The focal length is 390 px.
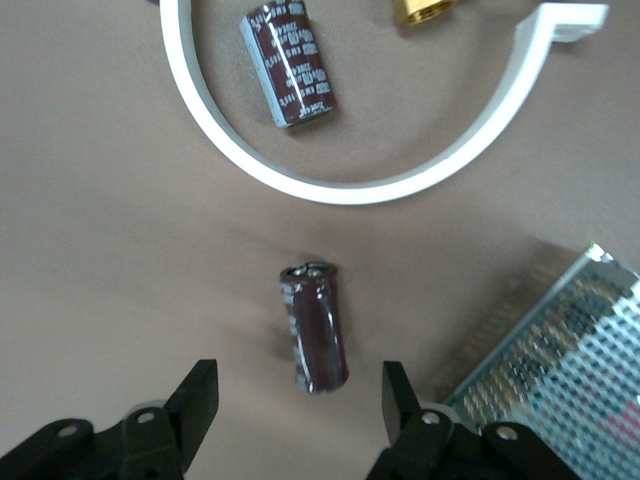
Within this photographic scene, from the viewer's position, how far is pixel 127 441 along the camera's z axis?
10.0 cm

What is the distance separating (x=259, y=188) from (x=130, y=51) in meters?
0.089

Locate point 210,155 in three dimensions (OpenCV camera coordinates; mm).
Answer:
(-57, -45, 196)

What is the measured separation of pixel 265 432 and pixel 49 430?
0.152 metres

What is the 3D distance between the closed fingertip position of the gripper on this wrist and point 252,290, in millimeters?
67

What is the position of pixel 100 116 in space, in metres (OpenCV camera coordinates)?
(-0.112, -0.064, 0.193)

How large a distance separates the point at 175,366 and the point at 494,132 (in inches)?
8.24

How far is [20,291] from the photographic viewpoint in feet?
0.718

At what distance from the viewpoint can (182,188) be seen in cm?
20.0

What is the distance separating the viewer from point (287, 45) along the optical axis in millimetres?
158

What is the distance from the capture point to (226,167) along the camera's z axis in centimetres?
19.7

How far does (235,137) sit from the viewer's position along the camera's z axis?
0.605 feet

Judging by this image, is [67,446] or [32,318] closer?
[67,446]

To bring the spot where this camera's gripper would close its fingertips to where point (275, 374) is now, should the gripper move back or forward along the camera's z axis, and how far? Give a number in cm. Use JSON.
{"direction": "forward", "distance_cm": 6.1}

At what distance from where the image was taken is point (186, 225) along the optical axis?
0.673 feet

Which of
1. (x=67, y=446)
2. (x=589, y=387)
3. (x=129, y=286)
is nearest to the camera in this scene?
(x=67, y=446)

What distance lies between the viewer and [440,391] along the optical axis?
223 mm

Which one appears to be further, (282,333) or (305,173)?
(282,333)

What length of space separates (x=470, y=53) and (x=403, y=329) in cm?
14.3

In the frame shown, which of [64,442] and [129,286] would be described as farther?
[129,286]

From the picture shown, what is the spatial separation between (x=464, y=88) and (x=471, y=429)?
6.62 inches

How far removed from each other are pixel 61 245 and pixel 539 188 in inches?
10.00

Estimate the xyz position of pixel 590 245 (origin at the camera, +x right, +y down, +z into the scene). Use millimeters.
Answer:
(137, 1, 197)

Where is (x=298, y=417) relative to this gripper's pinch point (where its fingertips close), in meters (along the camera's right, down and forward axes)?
(-0.005, 0.042, 0.067)

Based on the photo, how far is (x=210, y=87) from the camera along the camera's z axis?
0.620ft

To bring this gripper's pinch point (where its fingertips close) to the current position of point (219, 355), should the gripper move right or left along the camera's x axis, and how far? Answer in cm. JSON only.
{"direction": "left", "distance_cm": 5.0}

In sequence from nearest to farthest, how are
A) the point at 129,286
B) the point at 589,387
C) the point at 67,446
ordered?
the point at 67,446 → the point at 589,387 → the point at 129,286
